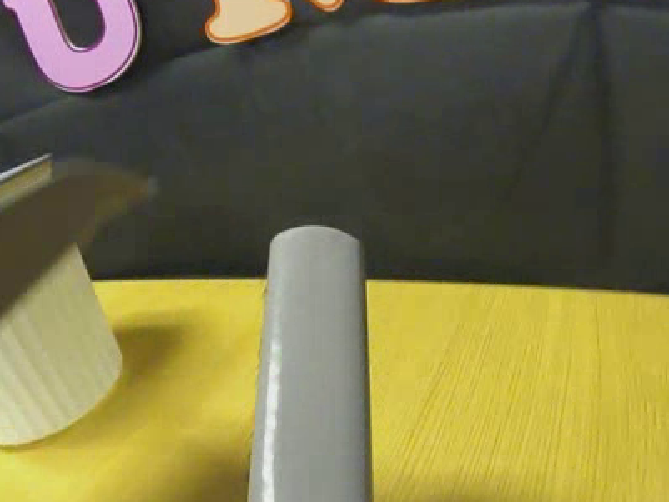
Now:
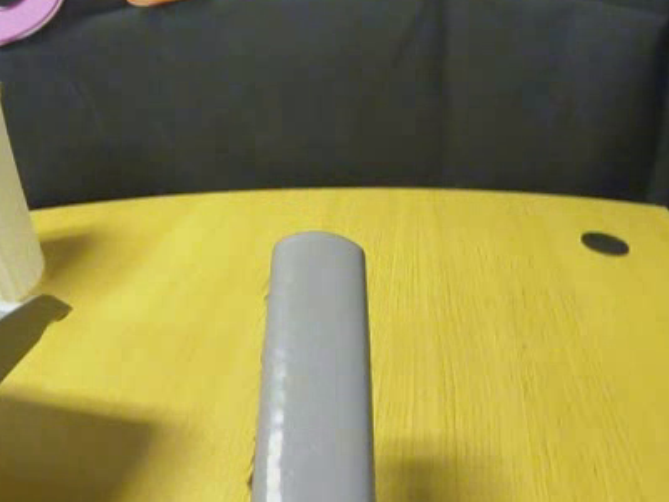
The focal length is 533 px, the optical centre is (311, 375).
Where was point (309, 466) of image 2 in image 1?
moved
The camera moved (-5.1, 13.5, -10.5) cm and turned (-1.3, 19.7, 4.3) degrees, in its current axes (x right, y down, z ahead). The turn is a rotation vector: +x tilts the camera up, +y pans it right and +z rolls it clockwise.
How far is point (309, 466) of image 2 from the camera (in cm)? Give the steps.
Match in image 1: it moved, so can't triangulate
Depth ~ 11.7 cm
